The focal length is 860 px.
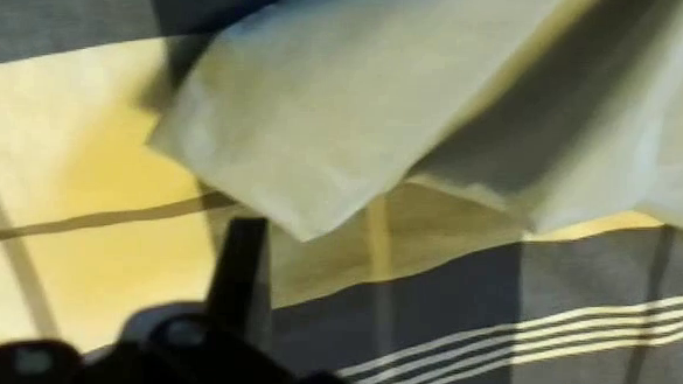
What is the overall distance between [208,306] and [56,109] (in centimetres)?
21.2

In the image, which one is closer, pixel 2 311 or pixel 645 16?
pixel 645 16

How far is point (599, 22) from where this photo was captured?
0.338 metres

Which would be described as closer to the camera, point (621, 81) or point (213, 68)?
point (213, 68)

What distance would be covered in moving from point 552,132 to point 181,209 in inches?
6.17

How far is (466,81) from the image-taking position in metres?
0.308

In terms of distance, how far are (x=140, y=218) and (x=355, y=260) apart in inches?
4.34

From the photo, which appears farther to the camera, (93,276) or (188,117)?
(93,276)

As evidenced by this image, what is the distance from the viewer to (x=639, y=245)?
0.458 metres

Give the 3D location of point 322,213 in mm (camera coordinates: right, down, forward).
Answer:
(-7, 8, 329)

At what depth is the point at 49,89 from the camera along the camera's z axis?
31.0cm

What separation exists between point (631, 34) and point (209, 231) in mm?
192

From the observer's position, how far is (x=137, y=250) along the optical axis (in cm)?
36.9

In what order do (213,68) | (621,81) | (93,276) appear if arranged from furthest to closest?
(93,276) > (621,81) > (213,68)

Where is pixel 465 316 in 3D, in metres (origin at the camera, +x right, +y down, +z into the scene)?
(0.066, 0.067, 0.464)

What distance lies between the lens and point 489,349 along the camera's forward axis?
1.595 ft

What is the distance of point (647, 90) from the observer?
33.2cm

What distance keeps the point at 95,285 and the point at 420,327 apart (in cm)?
17.6

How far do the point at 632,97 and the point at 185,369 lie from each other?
0.883 feet

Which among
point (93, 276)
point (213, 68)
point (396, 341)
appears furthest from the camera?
point (396, 341)

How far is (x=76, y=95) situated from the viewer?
0.314 m

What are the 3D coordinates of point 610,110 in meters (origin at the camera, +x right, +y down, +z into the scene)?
(0.106, -0.032, 0.338)

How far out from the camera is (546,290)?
0.465 m
